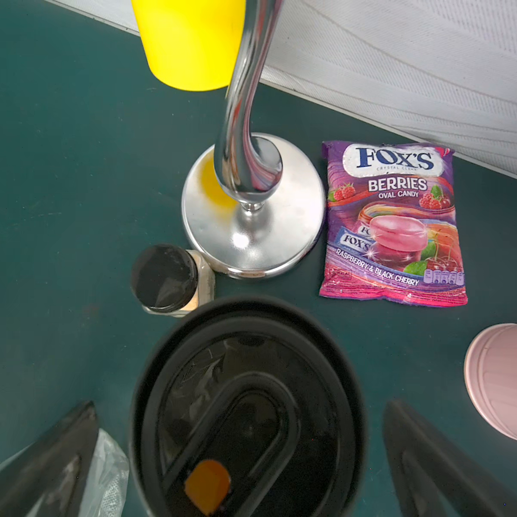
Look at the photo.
Need to know: does aligning with the bag at pixel (395, 257) require a leftward move of the jaws? (yes/no)
Answer:
No
Say whether the black lid at pixel (165, 272) is left of the gripper. (yes/no)
Answer:
Yes
From this vantage point, how far off is the black lid at pixel (165, 272)?
Answer:
Roughly 193 millimeters
